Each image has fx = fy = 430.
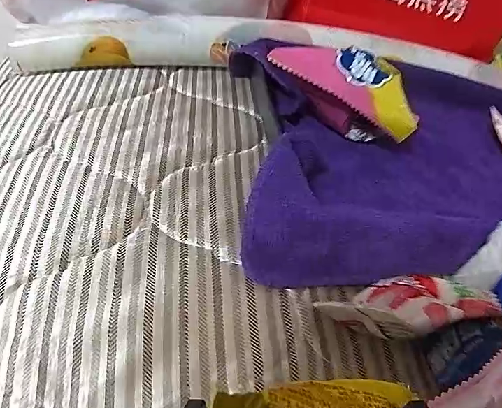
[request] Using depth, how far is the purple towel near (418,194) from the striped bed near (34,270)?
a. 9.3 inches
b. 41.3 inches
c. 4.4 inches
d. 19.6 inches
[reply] a. 9.3 inches
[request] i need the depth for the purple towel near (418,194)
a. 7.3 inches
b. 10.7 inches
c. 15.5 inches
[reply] b. 10.7 inches
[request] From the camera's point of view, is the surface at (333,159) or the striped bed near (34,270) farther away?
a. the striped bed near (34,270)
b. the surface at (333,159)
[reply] b. the surface at (333,159)
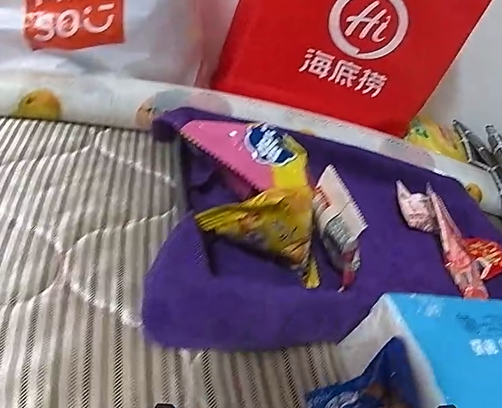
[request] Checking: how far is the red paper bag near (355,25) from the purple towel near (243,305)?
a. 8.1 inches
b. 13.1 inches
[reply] b. 13.1 inches
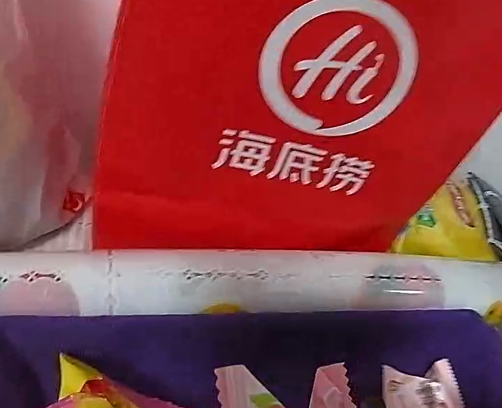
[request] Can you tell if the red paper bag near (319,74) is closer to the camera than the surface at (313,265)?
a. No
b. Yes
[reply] b. Yes
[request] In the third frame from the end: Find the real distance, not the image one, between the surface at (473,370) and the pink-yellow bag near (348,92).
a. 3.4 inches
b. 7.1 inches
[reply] b. 7.1 inches
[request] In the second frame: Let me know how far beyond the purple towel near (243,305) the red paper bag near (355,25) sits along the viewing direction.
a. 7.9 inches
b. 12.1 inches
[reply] a. 7.9 inches
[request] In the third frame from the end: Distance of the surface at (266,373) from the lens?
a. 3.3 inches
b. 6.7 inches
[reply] b. 6.7 inches
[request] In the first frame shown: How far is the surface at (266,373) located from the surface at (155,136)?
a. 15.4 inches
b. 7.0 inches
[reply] b. 7.0 inches
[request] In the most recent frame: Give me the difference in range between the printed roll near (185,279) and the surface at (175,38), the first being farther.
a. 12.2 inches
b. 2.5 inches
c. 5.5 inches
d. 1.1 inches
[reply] d. 1.1 inches
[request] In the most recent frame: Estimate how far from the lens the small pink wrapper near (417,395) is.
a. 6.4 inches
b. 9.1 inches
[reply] b. 9.1 inches
